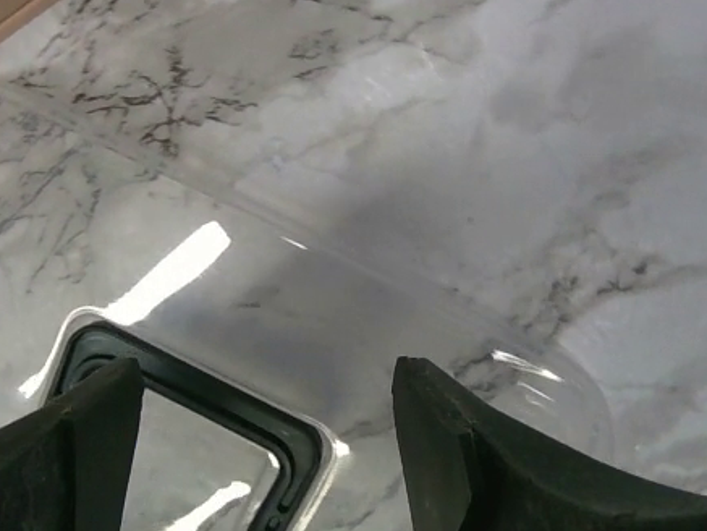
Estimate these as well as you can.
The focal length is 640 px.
The photo places the spot at column 478, row 282 at a depth of one hundred eighty-four millimetres.
Seen from the camera, the spot at column 75, row 144 lies at a depth of one hundred eighty-four millimetres.
Seen from the camera, the spot at column 390, row 230 lies at a depth of one hundred eighty-three millimetres.
